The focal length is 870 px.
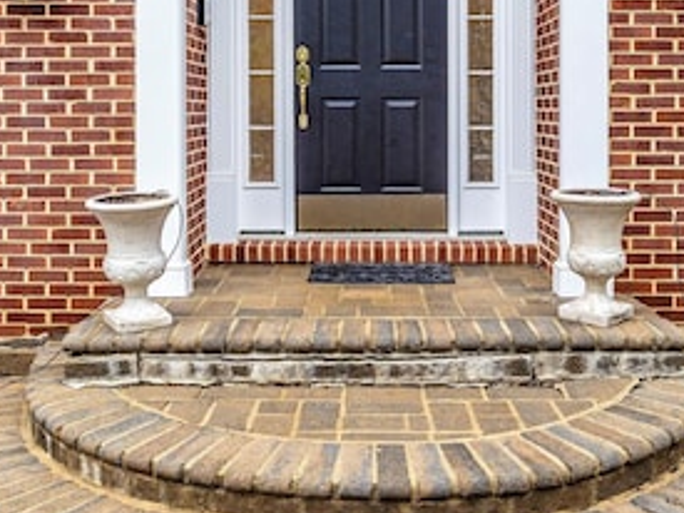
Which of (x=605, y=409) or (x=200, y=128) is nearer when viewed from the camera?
(x=605, y=409)

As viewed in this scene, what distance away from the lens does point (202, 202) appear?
4.75m

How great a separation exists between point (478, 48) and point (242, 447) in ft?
9.67

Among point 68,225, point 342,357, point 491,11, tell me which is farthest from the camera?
point 491,11

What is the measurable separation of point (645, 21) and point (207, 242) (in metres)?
2.55

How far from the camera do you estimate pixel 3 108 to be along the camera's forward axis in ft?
13.2

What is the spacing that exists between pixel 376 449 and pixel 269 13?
2.96m

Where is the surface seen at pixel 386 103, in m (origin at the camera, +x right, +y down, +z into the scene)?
(0.26, -0.90, 4.96)

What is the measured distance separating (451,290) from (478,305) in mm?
298

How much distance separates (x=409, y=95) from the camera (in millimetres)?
4951

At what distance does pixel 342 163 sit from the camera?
5.02 metres

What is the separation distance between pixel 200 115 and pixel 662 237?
2.44m

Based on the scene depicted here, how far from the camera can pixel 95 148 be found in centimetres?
405

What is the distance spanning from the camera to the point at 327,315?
148 inches

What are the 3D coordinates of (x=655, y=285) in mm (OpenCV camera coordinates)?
(1474, 122, 4083)

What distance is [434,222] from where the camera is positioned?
5017 millimetres

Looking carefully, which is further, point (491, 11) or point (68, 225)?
point (491, 11)

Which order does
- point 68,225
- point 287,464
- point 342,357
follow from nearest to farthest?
point 287,464, point 342,357, point 68,225

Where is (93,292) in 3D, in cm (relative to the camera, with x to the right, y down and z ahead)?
(-117, 15, 415)

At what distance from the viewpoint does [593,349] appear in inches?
136

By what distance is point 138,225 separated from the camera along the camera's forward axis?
11.3 ft

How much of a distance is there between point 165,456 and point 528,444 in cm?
115
